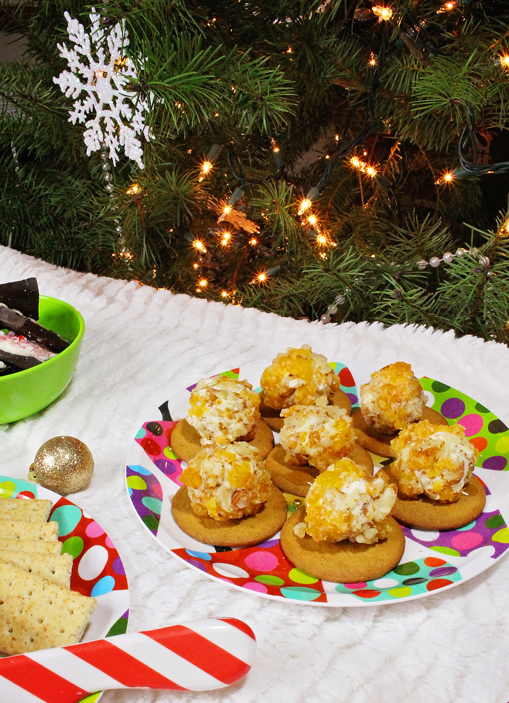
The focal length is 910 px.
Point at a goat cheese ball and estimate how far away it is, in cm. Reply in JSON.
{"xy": [348, 505], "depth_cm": 40.4}
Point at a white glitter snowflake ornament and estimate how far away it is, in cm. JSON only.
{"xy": [104, 88], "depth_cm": 59.3}
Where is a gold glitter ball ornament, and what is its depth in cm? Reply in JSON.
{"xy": [63, 465], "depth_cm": 44.6}
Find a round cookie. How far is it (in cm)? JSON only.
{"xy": [341, 553], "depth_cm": 41.0}
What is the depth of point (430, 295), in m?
0.659
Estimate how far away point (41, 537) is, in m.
0.400
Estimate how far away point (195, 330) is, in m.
0.632
